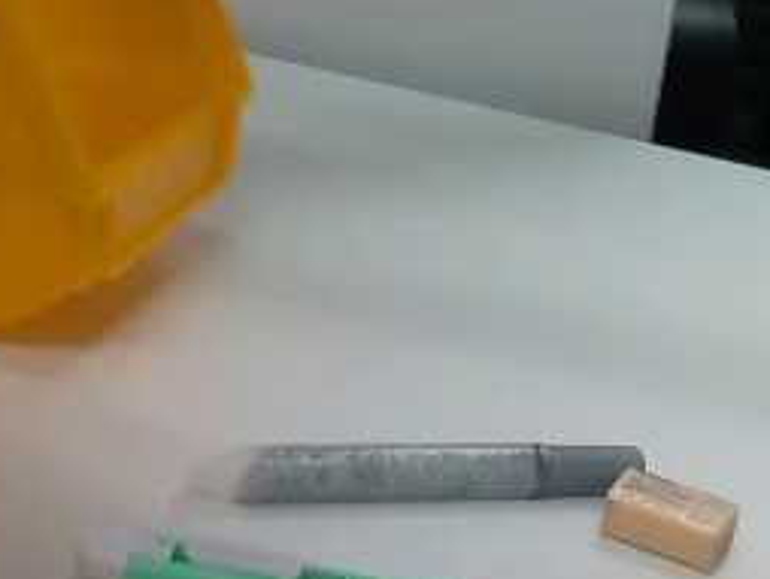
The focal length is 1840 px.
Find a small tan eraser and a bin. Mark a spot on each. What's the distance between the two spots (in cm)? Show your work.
Small tan eraser: at (662, 516), depth: about 48.7 cm
Bin: at (28, 110), depth: about 52.3 cm
Difference across the image: about 20.4 cm
Depth difference = 52.3 - 48.7 = 3.6 cm
Distance = sqrt(difference across the image^2 + depth difference^2) = sqrt(20.4^2 + 3.6^2) = 20.7 cm
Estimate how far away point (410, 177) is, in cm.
76.1
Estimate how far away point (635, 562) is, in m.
0.485
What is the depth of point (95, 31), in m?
0.645
